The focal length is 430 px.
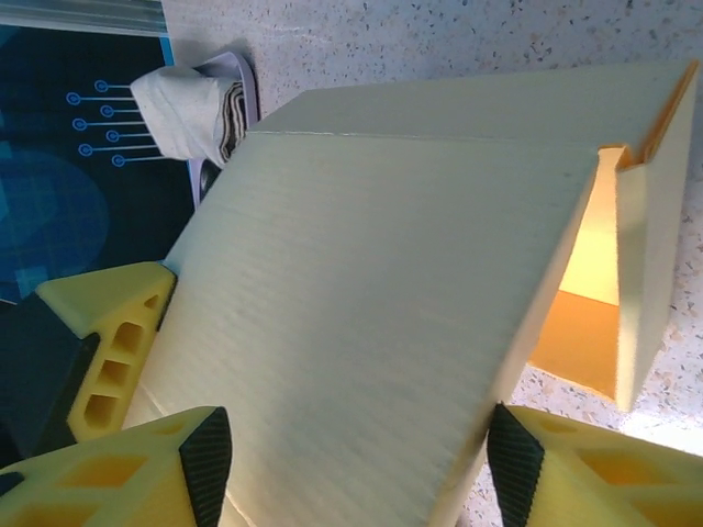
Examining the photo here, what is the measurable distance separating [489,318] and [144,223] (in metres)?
0.67

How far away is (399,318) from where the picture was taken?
99 mm

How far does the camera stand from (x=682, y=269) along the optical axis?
0.15 meters

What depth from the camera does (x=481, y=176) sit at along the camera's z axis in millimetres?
104

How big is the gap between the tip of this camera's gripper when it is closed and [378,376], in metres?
0.01

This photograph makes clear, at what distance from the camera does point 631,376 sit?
13.1 cm

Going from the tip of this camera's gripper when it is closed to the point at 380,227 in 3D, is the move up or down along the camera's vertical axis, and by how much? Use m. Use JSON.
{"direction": "up", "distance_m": 0.045}

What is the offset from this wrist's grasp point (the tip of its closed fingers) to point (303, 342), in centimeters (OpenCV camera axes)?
(-1.4, -1.6, 1.7)

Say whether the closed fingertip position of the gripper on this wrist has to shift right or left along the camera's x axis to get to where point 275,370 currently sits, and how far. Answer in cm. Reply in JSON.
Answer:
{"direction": "left", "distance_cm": 2.2}

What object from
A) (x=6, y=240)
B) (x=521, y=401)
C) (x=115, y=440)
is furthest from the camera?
(x=6, y=240)

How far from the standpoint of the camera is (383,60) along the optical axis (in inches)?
10.09

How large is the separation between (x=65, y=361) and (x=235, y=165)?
0.295 feet

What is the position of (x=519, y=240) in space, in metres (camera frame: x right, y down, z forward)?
(0.036, -0.006, 0.093)

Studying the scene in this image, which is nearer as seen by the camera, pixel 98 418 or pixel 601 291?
pixel 98 418

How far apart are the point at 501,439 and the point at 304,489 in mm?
45

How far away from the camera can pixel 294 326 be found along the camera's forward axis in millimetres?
114

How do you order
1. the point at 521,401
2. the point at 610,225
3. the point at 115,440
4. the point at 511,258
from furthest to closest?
1. the point at 521,401
2. the point at 610,225
3. the point at 511,258
4. the point at 115,440

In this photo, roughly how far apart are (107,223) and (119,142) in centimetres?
12.4

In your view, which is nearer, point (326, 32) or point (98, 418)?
point (98, 418)

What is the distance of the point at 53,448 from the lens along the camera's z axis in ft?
0.39

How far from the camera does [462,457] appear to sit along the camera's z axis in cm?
8.4

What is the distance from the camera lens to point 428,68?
22.9 cm

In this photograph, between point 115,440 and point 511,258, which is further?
point 511,258

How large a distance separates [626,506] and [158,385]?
127 mm

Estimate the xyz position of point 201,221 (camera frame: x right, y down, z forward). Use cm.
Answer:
(-5.8, -1.8, 16.4)

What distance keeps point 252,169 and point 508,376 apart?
11.6cm

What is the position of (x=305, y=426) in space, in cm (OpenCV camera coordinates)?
(-1.1, 3.8, 10.2)
